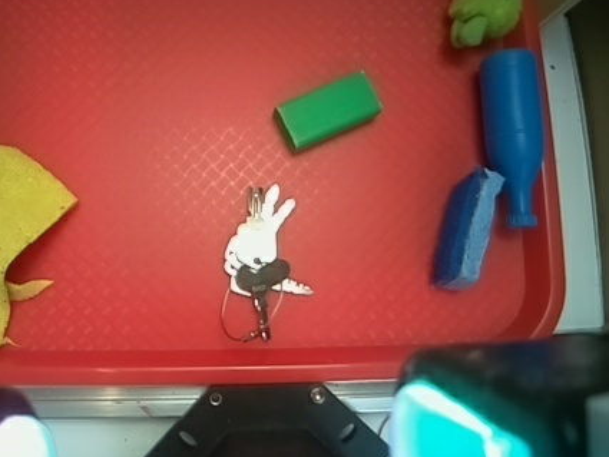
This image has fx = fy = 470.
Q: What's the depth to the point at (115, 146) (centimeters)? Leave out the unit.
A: 30.9
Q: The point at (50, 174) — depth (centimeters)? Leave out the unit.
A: 29.4
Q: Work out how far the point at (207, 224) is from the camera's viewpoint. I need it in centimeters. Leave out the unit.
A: 31.2
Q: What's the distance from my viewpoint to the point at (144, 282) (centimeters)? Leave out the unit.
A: 29.9
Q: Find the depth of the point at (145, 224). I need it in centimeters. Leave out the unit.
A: 30.5
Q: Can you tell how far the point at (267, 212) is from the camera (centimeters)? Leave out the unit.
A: 31.7
